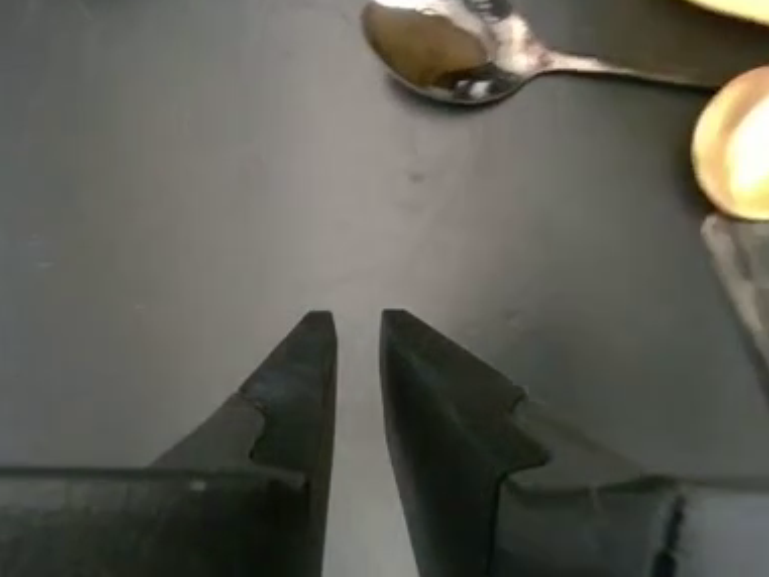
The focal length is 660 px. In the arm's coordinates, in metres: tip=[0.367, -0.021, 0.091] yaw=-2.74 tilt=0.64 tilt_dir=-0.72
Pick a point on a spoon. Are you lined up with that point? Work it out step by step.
Spoon: at (767, 146)
Going straight down, the gripper lands at: (425, 351)
Gap right in the picture ~ 0.093 m
Gap up in the picture ~ 0.051 m
Picture right, in the arm's axes = (cos(yaw), sin(yaw)) = (cos(-2.74), sin(-2.74)) = (-0.920, -0.391)
Picture up, in the arm's axes = (-sin(yaw), cos(yaw)) = (0.391, -0.920)
Move = gap right * picture right + gap up * picture up = 0.093 * (-0.920, -0.391) + 0.051 * (0.391, -0.920) = (-0.066, -0.083) m
Target = tip + move = (0.367, -0.021) + (-0.066, -0.083) = (0.301, -0.104) m
Length of the move = sqrt((-0.066)**2 + (-0.083)**2) = 0.106 m
Lined up (within 0.02 m)? 0.106 >= 0.02, so no
